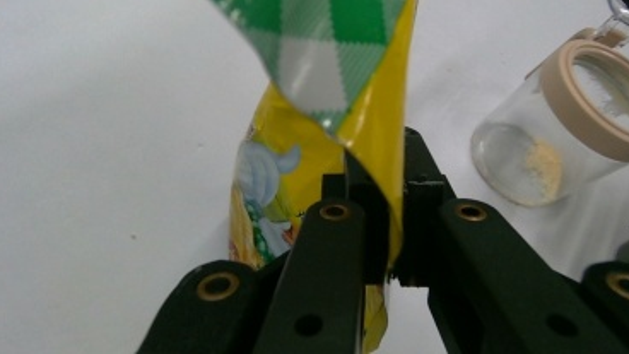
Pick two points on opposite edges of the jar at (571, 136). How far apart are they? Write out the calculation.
Physical span ~ 7.7 cm
Endpoints: (532, 70), (597, 178)
Span in the image = sqrt((597 - 532)**2 + (178 - 70)**2) = 126 px
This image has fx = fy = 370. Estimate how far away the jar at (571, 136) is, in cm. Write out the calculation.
Depth = focal length * physical span / span in the image = 370 * 7.7 / 126 = 22.6 cm
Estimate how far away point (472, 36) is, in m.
0.356
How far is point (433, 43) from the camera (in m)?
0.335
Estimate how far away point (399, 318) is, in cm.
20.8
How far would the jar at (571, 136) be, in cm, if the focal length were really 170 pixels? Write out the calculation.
Depth = focal length * physical span / span in the image = 170 * 7.7 / 126 = 10.4 cm
